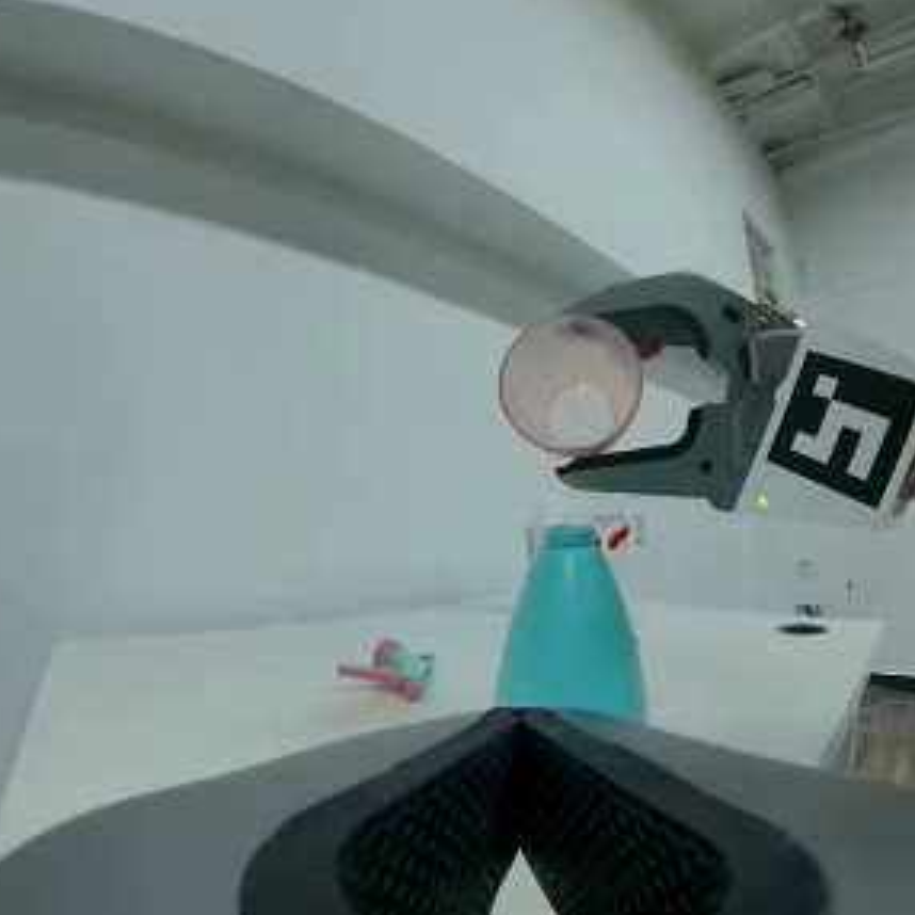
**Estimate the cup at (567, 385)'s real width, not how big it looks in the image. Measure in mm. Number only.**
79

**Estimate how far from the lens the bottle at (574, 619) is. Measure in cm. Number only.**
21

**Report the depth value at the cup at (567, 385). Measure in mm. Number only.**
268

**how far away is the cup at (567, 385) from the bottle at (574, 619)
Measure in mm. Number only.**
128

